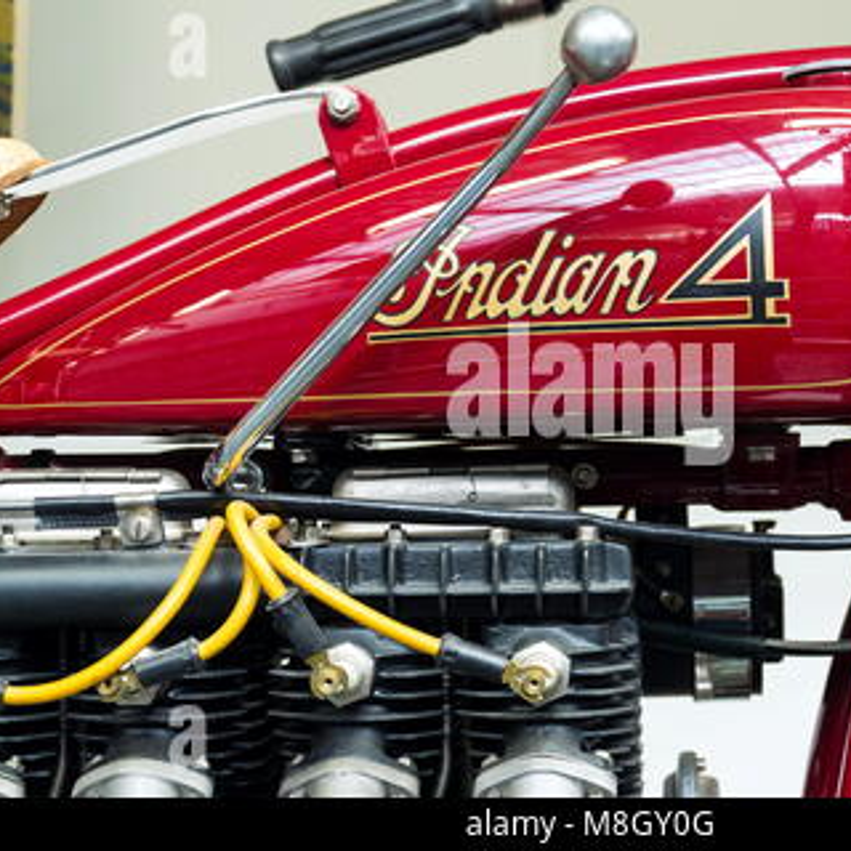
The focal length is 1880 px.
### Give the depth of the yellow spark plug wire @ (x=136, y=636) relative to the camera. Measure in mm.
886 millimeters.

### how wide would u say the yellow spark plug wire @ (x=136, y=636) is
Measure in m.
0.009 meters.

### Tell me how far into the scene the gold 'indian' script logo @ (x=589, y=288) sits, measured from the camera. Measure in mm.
927 millimeters.

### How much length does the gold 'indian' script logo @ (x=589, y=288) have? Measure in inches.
7.8 inches.

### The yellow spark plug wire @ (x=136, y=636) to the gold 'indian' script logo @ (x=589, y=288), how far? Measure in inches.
10.8 inches.

